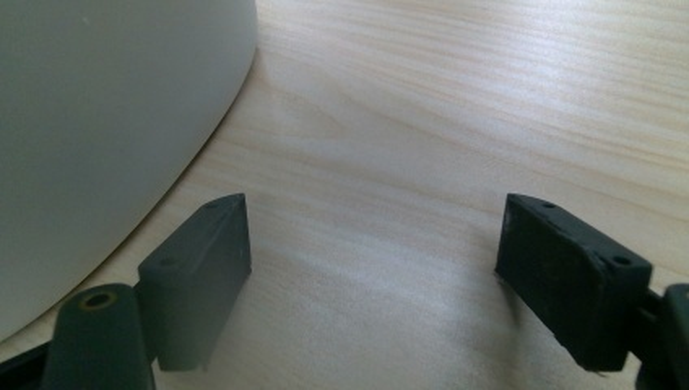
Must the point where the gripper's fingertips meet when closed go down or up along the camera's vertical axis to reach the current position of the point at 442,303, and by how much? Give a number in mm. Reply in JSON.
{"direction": "down", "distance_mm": 31}

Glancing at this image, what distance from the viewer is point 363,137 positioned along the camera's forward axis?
15.7 centimetres

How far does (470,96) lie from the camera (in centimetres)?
16.5

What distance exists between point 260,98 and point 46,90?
0.288ft

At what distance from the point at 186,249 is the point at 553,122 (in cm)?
15.7

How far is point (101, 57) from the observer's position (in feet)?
0.34

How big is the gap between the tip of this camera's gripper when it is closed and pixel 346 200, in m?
0.03

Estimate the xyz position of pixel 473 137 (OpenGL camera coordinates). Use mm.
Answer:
(57, 25, -154)

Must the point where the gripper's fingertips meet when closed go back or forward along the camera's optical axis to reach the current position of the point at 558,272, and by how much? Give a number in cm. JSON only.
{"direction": "back", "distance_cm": 3.5}

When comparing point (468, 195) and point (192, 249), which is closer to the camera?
point (192, 249)

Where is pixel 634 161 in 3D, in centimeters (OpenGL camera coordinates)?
(12.0, 1.4, -14.5)

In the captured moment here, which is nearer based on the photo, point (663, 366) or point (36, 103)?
point (663, 366)

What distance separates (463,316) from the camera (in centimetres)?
11.9

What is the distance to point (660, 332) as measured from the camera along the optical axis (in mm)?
60

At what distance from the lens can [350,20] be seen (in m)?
0.20

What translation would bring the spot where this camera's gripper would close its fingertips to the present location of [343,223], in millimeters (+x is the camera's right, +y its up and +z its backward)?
(-9, -5, -26)

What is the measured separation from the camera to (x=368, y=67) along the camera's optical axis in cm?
17.7

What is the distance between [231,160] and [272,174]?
0.067ft

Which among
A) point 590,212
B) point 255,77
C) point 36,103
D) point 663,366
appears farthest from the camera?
point 255,77

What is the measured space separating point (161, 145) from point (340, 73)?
3.50 inches

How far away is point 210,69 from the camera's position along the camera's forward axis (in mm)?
149

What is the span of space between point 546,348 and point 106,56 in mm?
151

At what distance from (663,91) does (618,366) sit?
15.5 cm

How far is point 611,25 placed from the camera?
186mm

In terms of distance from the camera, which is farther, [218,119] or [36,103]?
[218,119]

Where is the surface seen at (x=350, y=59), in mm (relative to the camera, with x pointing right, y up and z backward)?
(3, 69, -180)

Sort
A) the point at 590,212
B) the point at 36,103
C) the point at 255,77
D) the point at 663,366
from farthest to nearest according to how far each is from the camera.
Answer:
the point at 255,77 → the point at 590,212 → the point at 36,103 → the point at 663,366
